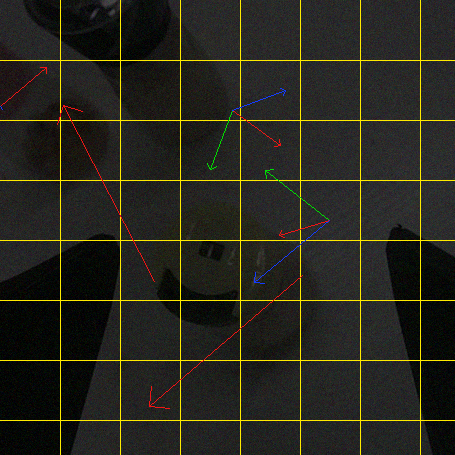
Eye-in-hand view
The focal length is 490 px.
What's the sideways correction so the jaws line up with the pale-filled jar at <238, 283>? left by 0.6cm
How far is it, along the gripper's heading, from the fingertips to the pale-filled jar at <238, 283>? 0.6cm
